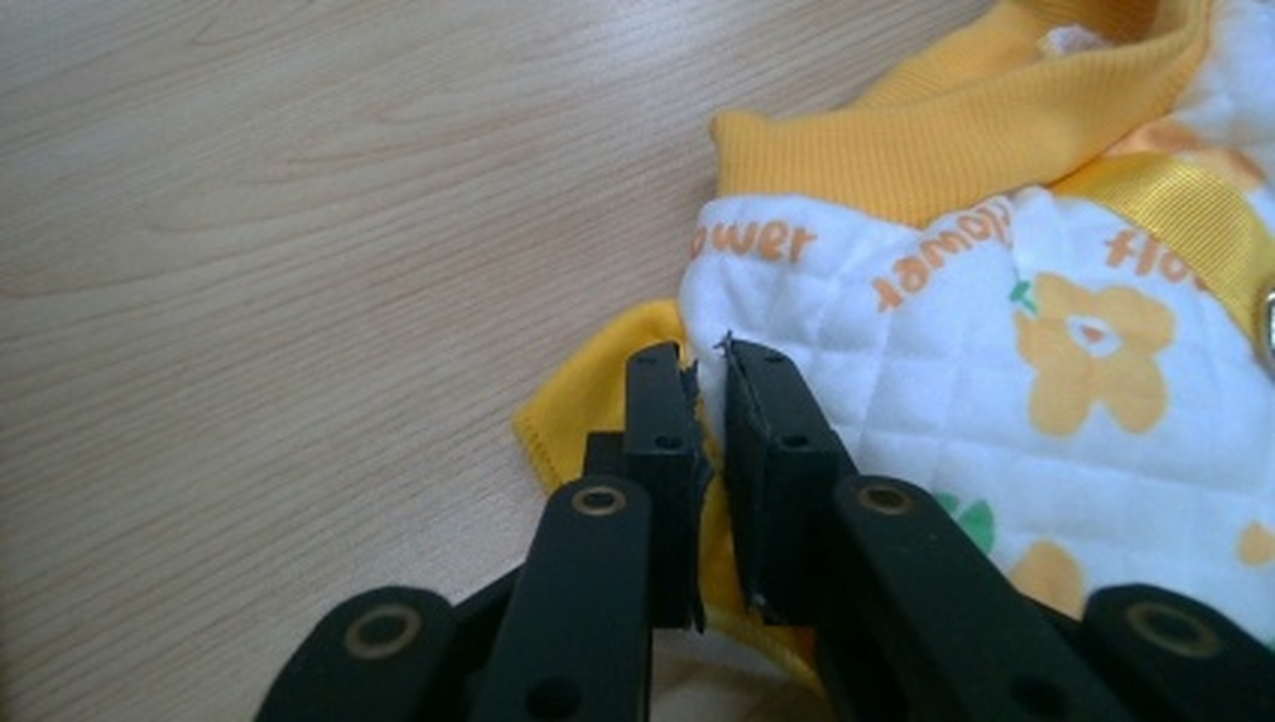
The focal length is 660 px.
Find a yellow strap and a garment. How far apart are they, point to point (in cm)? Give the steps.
Yellow strap: at (1162, 191), depth ~ 11.4 cm
Garment: at (1020, 353), depth ~ 9.7 cm
Offset across the image ~ 4.5 cm
Depth offset = 11.4 - 9.7 = 1.7 cm
Total distance = sqrt(offset across the image**2 + depth offset**2) = sqrt(4.5**2 + 1.7**2) = 4.8 cm
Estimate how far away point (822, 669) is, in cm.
7.5
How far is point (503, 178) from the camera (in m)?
0.139
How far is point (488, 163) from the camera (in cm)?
14.1
